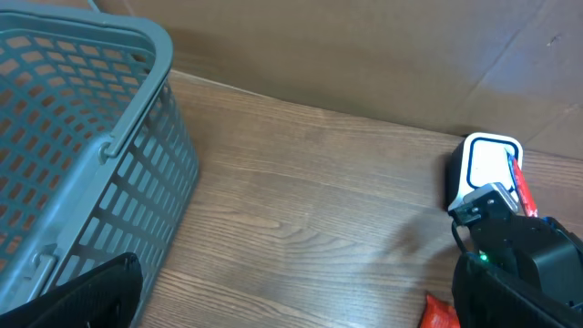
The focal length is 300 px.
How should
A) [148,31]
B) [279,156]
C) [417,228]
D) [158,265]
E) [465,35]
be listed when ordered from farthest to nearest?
[279,156]
[417,228]
[158,265]
[465,35]
[148,31]

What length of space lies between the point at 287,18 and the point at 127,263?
0.471 meters

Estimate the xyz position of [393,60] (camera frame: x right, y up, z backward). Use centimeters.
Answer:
(16.4, 17.0, -48.0)

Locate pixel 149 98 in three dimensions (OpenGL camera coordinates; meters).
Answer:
(-0.142, 0.066, -0.292)

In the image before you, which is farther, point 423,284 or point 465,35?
point 423,284

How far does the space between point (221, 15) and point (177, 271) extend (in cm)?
44.2

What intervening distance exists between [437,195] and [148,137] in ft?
1.570

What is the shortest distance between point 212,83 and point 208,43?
0.103 meters

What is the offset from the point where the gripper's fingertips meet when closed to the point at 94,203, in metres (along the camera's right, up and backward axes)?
(-0.176, 0.000, -0.165)

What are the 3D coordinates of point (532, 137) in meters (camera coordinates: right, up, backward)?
(0.438, 0.051, -0.535)

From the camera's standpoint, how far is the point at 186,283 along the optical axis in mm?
478

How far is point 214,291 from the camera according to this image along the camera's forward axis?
0.473 metres

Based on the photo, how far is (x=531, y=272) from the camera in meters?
0.227

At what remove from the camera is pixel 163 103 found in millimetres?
348

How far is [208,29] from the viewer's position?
549mm

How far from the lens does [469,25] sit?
15.47 inches

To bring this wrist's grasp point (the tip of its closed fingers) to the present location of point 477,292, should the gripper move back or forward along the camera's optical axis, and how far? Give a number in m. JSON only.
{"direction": "back", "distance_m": 0.017}

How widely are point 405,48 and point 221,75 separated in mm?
385

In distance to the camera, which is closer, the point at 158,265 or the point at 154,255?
the point at 154,255

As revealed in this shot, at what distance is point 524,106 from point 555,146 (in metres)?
0.133

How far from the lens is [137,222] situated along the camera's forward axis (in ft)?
1.176

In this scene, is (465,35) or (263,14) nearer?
(465,35)

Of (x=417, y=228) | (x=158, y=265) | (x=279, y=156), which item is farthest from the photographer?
(x=279, y=156)

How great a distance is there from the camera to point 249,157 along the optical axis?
1.904ft

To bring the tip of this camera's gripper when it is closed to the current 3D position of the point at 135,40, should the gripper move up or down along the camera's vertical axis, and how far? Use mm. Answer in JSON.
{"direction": "up", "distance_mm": 179}

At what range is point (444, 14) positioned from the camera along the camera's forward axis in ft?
1.279

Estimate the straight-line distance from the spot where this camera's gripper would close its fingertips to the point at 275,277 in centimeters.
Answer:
41.3
